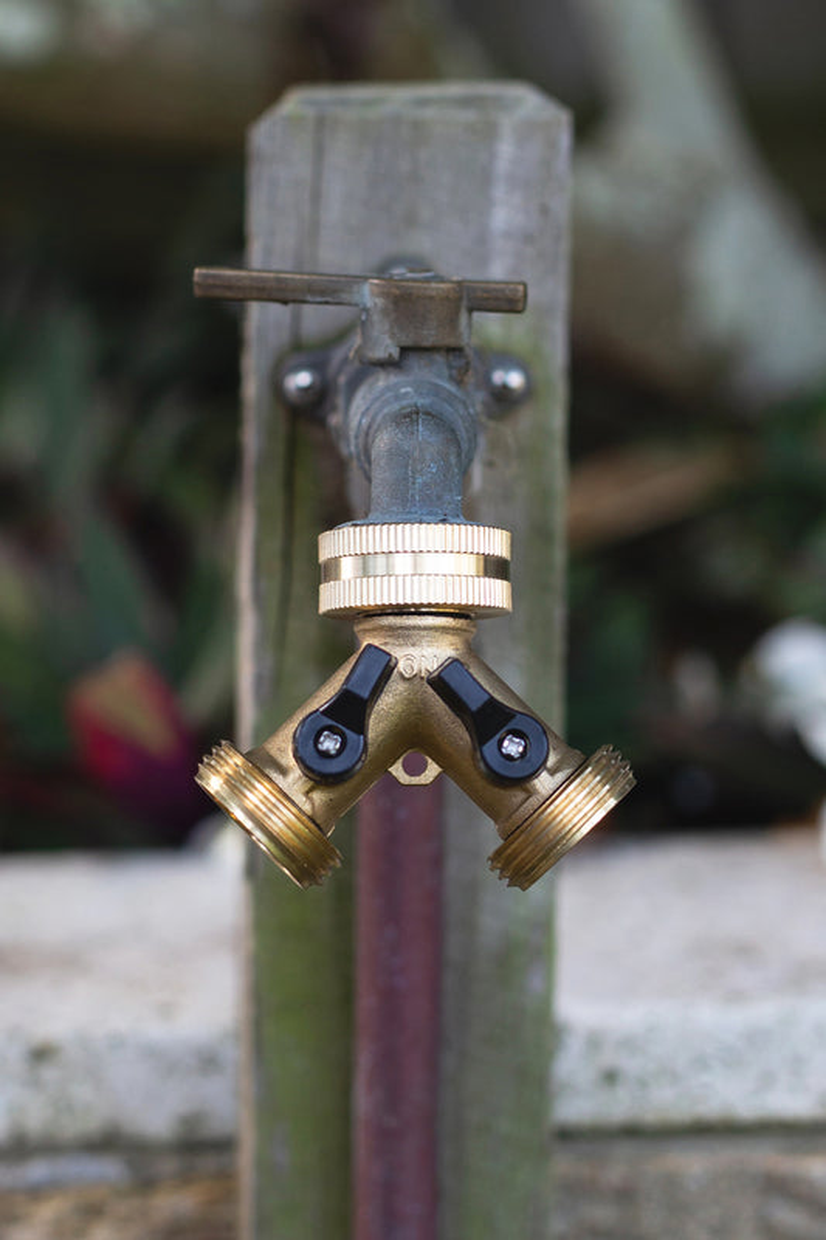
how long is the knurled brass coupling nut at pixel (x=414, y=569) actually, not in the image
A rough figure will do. 3 cm.
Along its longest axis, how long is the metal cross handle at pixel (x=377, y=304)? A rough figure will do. 6 cm.
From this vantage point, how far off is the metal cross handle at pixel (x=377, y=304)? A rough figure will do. 37 cm.
